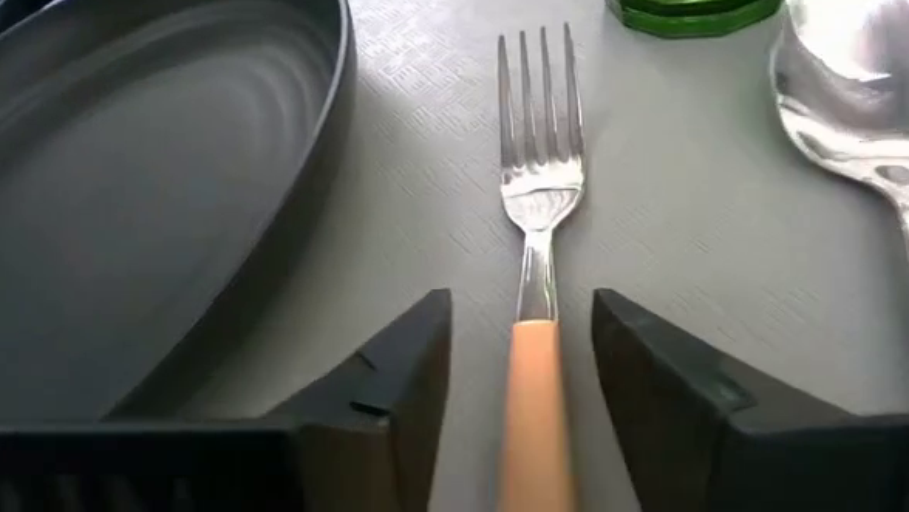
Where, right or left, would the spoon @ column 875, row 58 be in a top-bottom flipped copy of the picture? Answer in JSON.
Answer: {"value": "right"}
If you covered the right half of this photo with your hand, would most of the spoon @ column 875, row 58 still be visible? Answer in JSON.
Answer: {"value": "no"}
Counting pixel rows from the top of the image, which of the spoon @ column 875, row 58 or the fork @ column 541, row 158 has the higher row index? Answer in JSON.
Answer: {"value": "the fork"}
